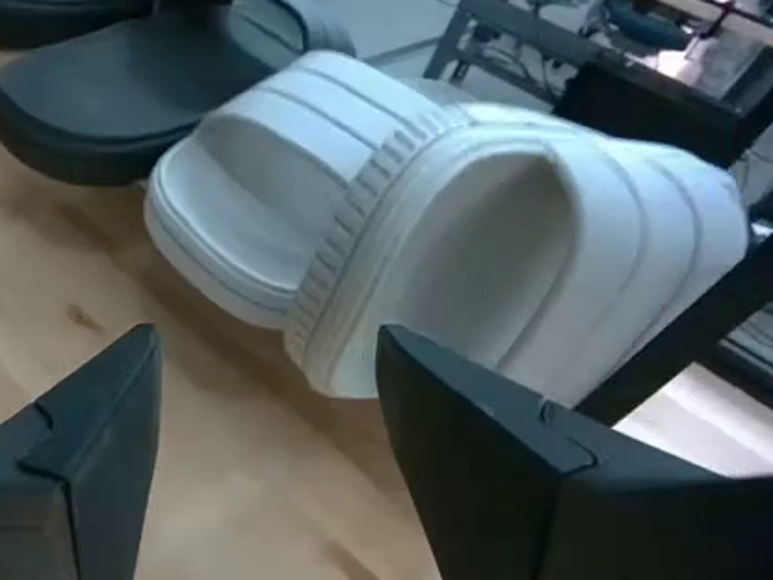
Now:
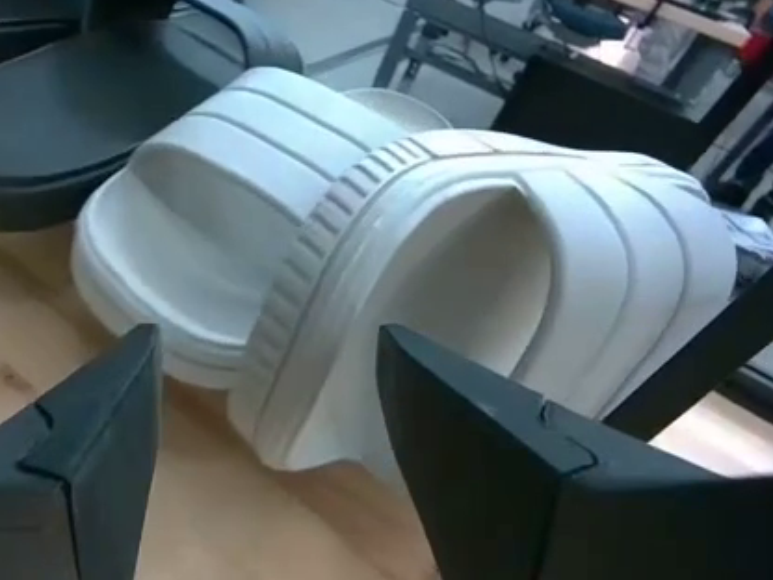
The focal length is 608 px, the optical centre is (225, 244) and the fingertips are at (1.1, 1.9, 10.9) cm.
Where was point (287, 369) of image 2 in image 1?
[326, 316]
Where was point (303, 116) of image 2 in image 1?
[355, 95]
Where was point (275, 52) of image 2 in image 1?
[333, 39]
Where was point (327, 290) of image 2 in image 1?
[366, 244]
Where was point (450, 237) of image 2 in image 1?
[480, 198]
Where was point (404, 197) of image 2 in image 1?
[439, 158]
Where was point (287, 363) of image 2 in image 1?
[327, 311]
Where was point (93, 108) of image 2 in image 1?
[163, 82]
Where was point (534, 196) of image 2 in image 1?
[560, 161]
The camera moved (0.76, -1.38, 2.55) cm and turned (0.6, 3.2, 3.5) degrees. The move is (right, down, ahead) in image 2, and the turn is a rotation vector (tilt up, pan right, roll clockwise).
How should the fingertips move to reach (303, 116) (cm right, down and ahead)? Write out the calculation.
Same point in image 1: (355, 95)
Lens distortion: small
With the camera's turn undone = (355, 95) rotated by (-0.6, -3.2, -3.5) degrees = (311, 97)
Shift in y = 97 - 116 = -19 px
Pixels from centre = 97 - 244 = -147 px
Depth = (focal length * move down - pixels from centre * move ahead) / shift = (608 * (-1.38) - (-147) * 2.55) / (-19) = (-839.04 - (-374.85)) / (-19) = -464.19 / (-19) = 24.4 cm
Right of the camera = (x - centre x) * depth / focal length = (303 - 225) * 24.4 / 608 = 3.1 cm
Down from the camera = (y - centre y) * depth / focal length = (116 - 244) * 24.4 / 608 = -5.1 cm
Offset = (right, down, depth) - fingertips = (3.1, -5.1, 24.4) - (1.1, 1.9, 10.9) = (2.0, -7.0, 13.5) cm
Between the fingers? no
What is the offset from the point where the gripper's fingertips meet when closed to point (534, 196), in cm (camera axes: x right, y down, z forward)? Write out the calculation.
Same point in image 1: (560, 161)
Lens distortion: small
With the camera's turn undone = (560, 161) rotated by (-0.6, -3.2, -3.5) degrees = (511, 151)
Shift in y = 151 - 196 = -45 px
Pixels from centre = 151 - 244 = -93 px
Depth = (focal length * move down - pixels from centre * move ahead) / shift = (608 * (-1.38) - (-93) * 2.55) / (-45) = (-839.04 - (-237.15)) / (-45) = -601.89 / (-45) = 13.4 cm
Right of the camera = (x - centre x) * depth / focal length = (534 - 225) * 13.4 / 608 = 6.8 cm
Down from the camera = (y - centre y) * depth / focal length = (196 - 244) * 13.4 / 608 = -1.1 cm
Offset = (right, down, depth) - fingertips = (6.8, -1.1, 13.4) - (1.1, 1.9, 10.9) = (5.7, -3.0, 2.5) cm
Between the fingers? no
